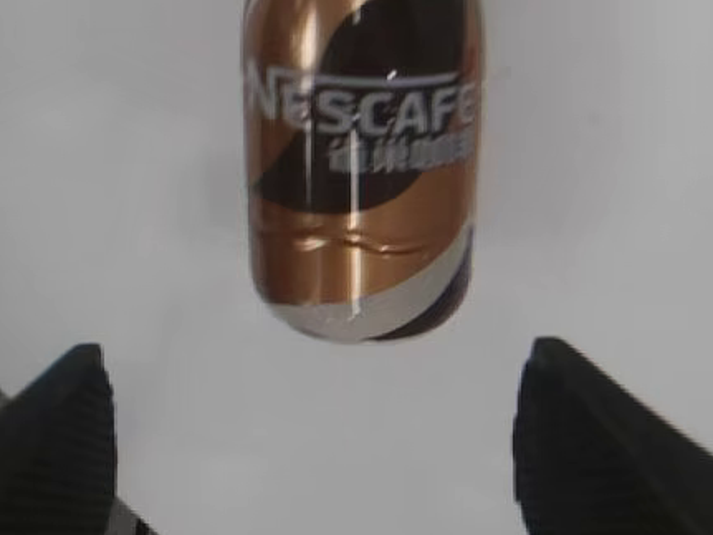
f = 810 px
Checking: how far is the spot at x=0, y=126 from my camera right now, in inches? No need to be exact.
approximately 9 in

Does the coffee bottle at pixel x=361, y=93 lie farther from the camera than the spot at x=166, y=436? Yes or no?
no

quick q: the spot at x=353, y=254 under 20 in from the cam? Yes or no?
yes

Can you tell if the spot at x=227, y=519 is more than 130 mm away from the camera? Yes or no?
yes

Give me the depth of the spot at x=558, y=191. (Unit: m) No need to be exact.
approximately 0.24 m

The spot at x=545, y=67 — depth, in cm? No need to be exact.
approximately 22 cm

